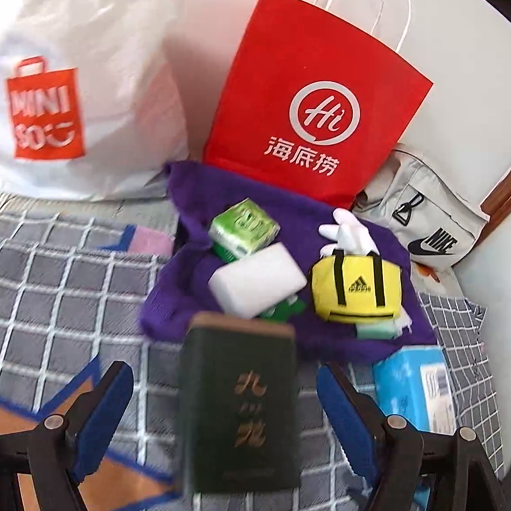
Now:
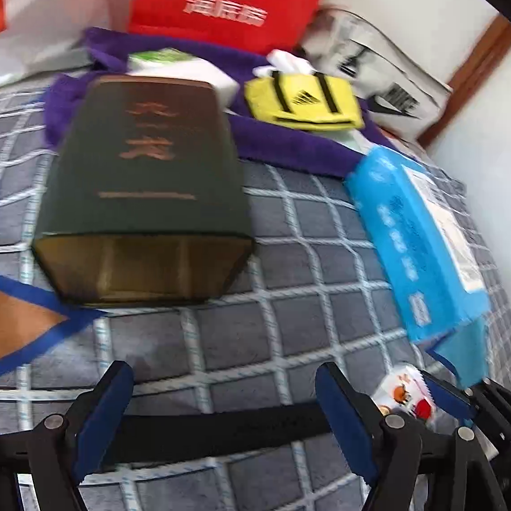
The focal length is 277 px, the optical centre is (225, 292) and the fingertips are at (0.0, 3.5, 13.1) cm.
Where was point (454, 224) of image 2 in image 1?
[449, 405]
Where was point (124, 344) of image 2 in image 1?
[208, 506]
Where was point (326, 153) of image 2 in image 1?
[366, 355]
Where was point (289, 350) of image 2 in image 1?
[302, 505]
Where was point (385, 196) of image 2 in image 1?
[398, 393]
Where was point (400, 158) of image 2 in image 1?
[420, 356]
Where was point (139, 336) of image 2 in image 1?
[217, 504]
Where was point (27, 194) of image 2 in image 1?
[134, 388]
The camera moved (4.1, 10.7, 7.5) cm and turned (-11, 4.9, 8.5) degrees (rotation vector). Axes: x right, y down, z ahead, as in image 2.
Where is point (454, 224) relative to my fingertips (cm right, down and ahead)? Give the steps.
In image 1: (449, 405)
Lens distortion: too large to triangulate
Estimated depth ≈ 17.7 cm
Right of the camera ≈ 20.4 cm
Down from the camera ≈ -6.1 cm
From the fingertips = (right, down, depth) − fingertips = (20.4, -6.1, 17.7) − (0.0, 3.5, 13.1) = (20.4, -9.6, 4.6) cm
Between the fingers? no
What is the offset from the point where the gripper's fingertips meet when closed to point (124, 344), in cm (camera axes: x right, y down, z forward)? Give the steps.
In image 1: (208, 506)
Lens distortion: too large to triangulate
Estimated depth ≈ 12.1 cm
Right of the camera ≈ -4.7 cm
Down from the camera ≈ 2.4 cm
From the fingertips = (right, down, depth) − fingertips = (-4.7, 2.4, 12.1) − (0.0, 3.5, 13.1) = (-4.7, -1.1, -1.0) cm
Between the fingers? maybe
